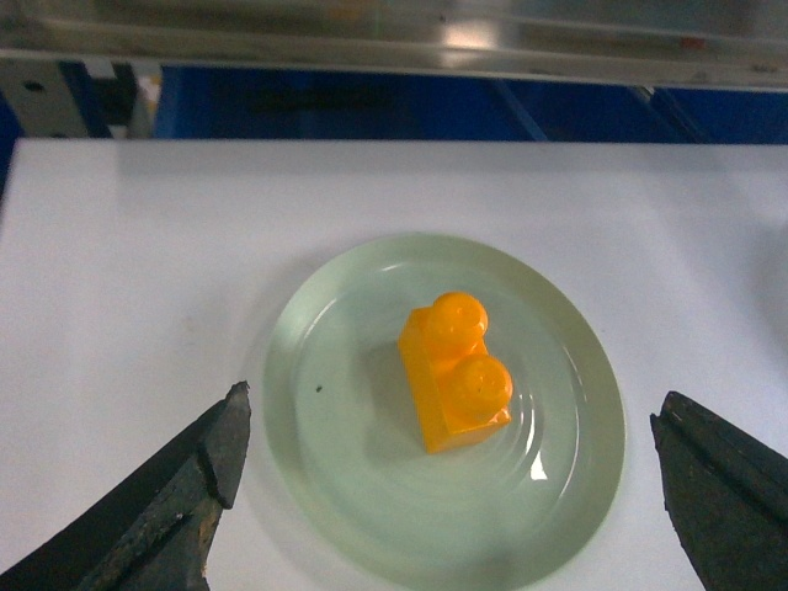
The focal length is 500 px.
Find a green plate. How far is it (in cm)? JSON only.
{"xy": [356, 454], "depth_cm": 23.2}
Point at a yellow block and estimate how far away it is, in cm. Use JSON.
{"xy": [454, 369], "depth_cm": 21.5}
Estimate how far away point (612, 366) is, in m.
0.298
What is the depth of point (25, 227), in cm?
27.0
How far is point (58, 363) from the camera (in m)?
0.232
